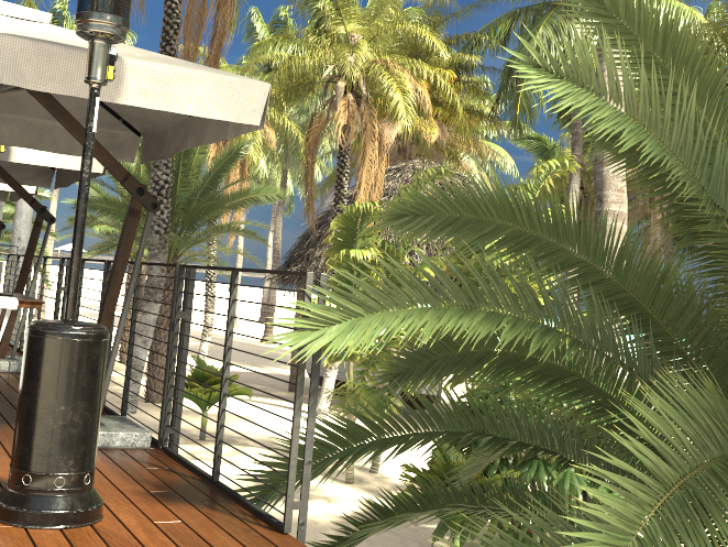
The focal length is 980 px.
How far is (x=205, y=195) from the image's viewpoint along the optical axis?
2006 cm

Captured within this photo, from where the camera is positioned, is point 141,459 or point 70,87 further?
point 141,459

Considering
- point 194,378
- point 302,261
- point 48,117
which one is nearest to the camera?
point 48,117

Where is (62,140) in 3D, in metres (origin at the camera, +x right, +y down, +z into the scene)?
(-2.02, -0.89, 6.44)

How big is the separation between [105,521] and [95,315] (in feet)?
177

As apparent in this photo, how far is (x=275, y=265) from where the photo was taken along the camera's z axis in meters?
46.1

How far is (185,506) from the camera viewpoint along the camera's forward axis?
4.06 m

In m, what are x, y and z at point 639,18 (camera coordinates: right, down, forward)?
(1.29, -1.20, 4.52)

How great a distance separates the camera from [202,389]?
15824 mm

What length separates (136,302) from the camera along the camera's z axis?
239 inches

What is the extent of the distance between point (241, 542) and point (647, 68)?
275 centimetres

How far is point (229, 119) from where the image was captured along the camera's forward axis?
4470mm

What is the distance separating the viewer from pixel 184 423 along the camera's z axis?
1825 cm

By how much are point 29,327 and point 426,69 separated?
1863 cm

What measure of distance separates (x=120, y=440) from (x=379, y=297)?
82.2 inches

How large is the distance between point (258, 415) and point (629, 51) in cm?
1635

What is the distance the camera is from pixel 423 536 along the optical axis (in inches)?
450

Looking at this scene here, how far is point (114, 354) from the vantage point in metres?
5.45

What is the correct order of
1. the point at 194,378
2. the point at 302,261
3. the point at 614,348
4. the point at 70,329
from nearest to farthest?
the point at 70,329 → the point at 614,348 → the point at 194,378 → the point at 302,261

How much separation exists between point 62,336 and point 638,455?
2.09 metres

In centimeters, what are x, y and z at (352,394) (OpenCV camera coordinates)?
(-15, 156, 1279)

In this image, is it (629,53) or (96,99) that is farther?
(629,53)
